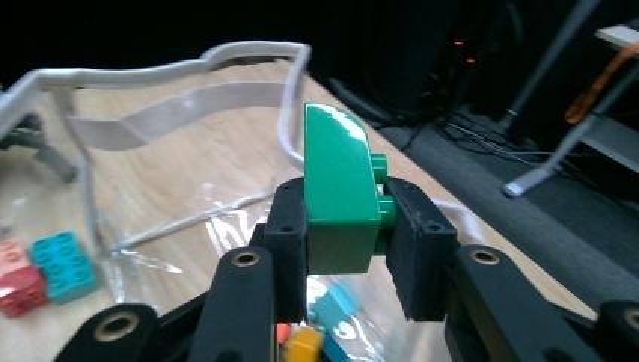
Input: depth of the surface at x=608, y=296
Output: ~47.5 in
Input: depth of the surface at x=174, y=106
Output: ~9.7 in
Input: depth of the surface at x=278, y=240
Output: ~2.7 in
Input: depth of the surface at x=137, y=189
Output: ~15.1 in
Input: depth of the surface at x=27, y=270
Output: ~10.5 in
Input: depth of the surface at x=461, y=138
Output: ~71.1 in
